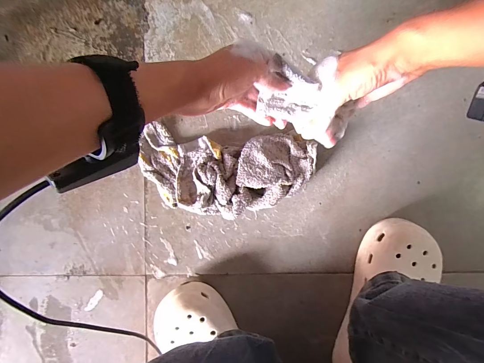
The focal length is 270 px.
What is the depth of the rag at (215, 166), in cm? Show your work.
Opposite edges: (138, 157), (314, 173)
Actual size ≈ 25.6 cm
Size in the image = √((314 − 138)² + (173 − 157)²) = 177 px
Depth = focal length × actual size ÷ size in the image = 270 × 25.6 ÷ 177 = 39.1 cm
